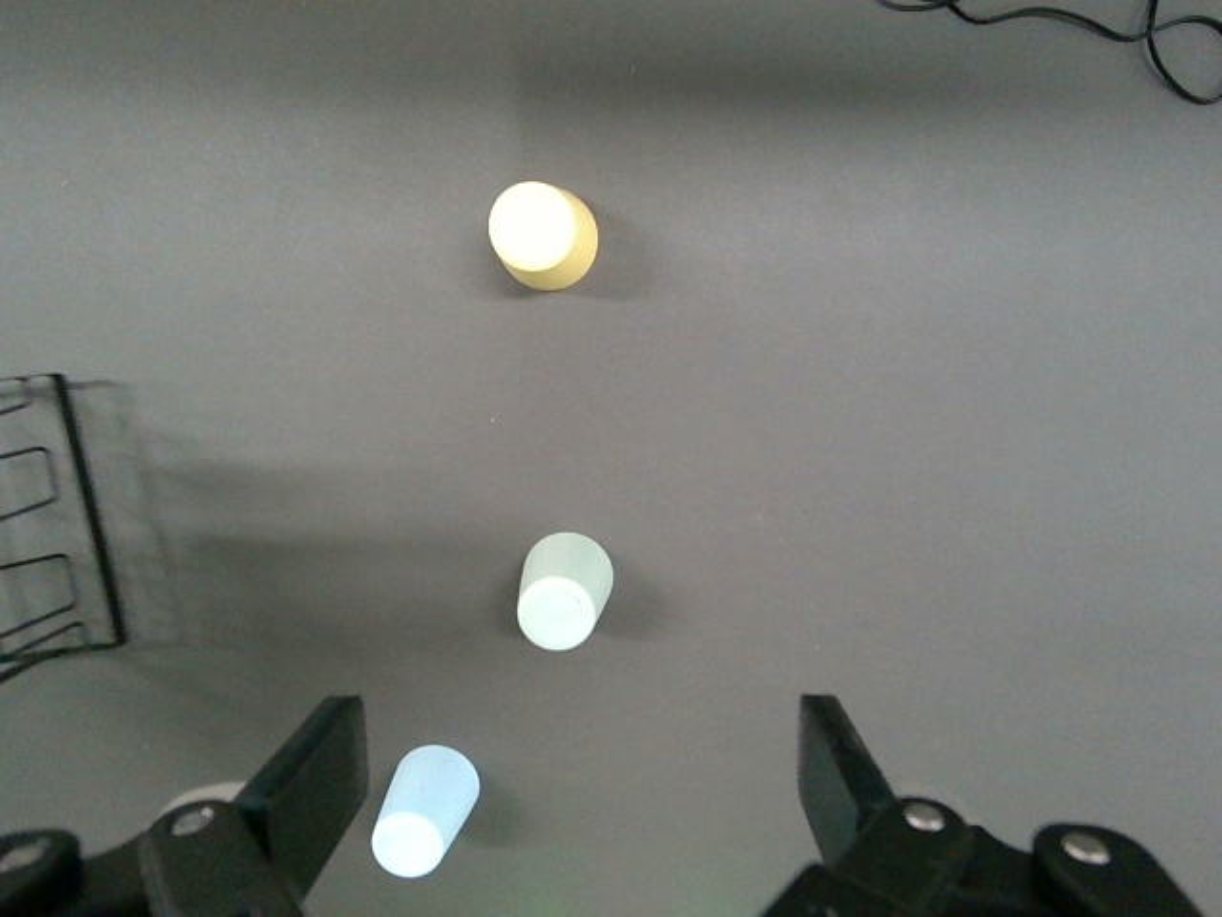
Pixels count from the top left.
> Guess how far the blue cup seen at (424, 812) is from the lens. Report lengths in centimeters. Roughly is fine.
About 57 cm.
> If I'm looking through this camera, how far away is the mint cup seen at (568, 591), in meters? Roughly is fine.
About 0.52 m.
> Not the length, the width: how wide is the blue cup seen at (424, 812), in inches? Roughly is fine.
About 3 in.
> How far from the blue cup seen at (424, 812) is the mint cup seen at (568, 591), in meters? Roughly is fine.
About 0.22 m.
